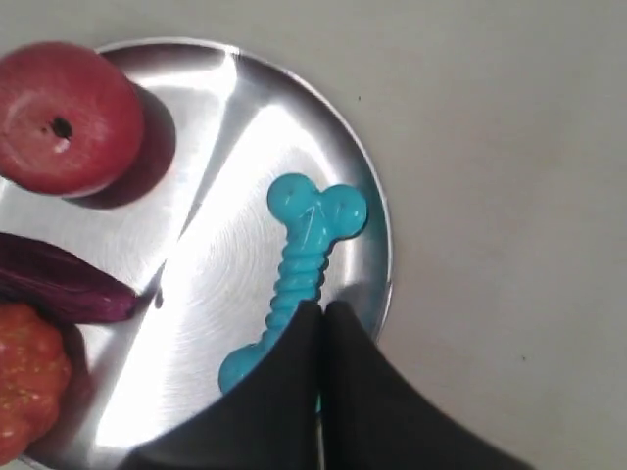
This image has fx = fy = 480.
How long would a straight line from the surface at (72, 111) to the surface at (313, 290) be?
6.0 inches
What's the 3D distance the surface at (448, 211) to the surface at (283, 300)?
4.7 inches
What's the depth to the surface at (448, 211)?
12.1 inches
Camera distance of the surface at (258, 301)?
11.3 inches
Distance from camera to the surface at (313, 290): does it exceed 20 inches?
No
